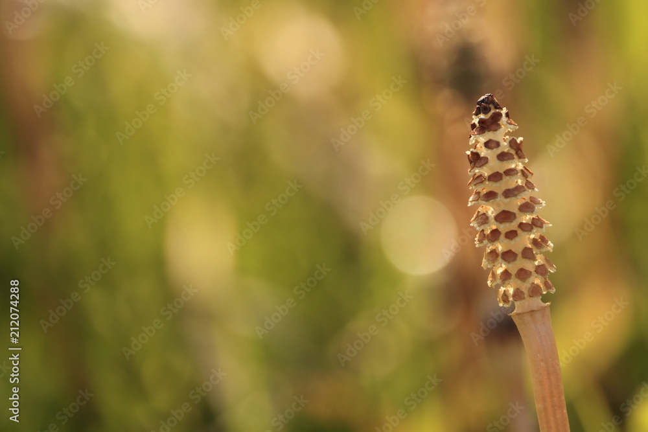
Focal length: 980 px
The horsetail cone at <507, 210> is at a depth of 13.4 cm.
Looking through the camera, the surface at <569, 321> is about 19.8 cm away.
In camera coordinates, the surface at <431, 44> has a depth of 20.1 cm.
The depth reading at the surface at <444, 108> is 19.3 cm.
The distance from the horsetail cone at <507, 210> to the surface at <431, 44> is 7.5 cm.
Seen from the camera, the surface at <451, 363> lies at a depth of 19.6 cm.
